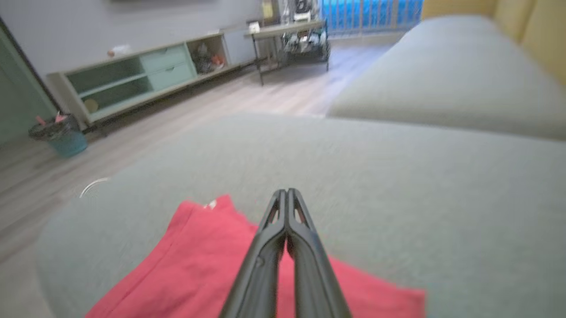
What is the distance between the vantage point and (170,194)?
0.31 meters

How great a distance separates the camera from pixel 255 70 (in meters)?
2.88

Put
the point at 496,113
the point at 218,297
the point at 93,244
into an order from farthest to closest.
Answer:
the point at 496,113, the point at 93,244, the point at 218,297

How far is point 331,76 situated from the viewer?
2.10 metres

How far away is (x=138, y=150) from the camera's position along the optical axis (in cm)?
138.4

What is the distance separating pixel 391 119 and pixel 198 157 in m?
0.45

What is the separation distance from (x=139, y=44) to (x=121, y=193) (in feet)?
7.84

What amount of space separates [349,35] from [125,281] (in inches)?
172.78

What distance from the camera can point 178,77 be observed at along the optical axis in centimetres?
203.9

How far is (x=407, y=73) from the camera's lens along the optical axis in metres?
0.64

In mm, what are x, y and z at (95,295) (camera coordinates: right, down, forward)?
(-195, 123, 217)

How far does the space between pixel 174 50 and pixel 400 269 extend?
7.909 ft

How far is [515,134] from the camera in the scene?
0.42 metres

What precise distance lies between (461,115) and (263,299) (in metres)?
0.58

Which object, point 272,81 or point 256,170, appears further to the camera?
point 272,81

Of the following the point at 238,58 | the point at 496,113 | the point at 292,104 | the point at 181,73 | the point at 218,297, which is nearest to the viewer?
the point at 218,297

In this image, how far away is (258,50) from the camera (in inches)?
108.49

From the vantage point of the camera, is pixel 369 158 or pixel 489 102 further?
pixel 489 102

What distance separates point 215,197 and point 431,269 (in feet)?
0.77

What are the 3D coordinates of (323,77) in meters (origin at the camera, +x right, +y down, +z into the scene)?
(0.393, -0.968, 2.114)

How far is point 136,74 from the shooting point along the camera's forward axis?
186.0 centimetres

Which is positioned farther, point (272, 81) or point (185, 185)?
point (272, 81)

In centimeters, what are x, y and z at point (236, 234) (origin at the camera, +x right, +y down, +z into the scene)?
(-3.8, 4.7, 17.6)
